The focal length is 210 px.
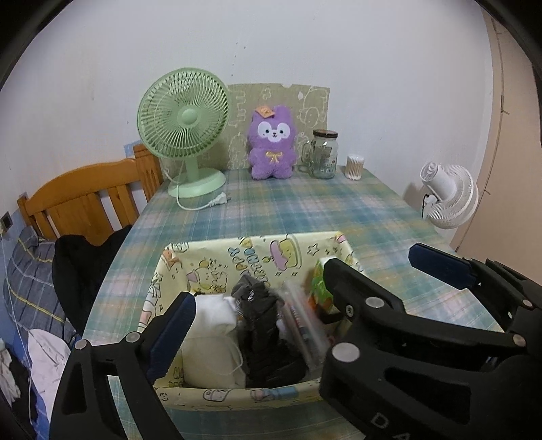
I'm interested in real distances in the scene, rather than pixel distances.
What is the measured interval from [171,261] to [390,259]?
336 millimetres

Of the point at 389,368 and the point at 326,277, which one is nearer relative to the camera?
the point at 389,368

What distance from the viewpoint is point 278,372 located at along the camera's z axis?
0.152m

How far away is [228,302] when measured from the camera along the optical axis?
16.3 cm

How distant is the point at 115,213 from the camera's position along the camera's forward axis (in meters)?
0.637

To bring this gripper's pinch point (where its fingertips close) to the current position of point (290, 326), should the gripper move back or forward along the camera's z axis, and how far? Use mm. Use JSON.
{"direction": "forward", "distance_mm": 71}

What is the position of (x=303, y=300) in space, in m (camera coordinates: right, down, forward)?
(0.030, 0.065, 0.205)

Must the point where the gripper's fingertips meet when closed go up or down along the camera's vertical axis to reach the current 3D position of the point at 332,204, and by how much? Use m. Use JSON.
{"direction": "up", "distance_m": 0.110}

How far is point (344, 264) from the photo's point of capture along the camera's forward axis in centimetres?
10.0

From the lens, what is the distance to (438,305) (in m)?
0.240

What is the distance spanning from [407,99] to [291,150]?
539 millimetres

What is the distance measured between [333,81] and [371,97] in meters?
0.153

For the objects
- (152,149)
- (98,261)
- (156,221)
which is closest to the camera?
(152,149)

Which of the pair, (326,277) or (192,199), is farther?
(192,199)

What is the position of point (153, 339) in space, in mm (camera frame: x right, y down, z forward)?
(-49, 42, 68)

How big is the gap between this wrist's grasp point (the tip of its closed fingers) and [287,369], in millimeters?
85

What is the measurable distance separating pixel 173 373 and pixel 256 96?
25.98 inches

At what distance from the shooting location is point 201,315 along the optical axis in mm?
153

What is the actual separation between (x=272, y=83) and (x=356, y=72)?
286mm

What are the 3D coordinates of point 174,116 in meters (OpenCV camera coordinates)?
(-0.202, -0.246, 0.339)

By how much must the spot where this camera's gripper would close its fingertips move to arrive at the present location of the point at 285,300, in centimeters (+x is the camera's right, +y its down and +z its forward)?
(1.3, 3.1, 8.0)

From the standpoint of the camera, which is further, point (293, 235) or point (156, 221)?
point (156, 221)

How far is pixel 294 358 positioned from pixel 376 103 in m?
0.779

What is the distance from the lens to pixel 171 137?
0.365m

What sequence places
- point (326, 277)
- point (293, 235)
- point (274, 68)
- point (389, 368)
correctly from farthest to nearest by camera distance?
point (274, 68) → point (293, 235) → point (326, 277) → point (389, 368)

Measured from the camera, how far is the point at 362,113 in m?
0.581

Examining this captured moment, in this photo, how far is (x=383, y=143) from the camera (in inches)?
25.75
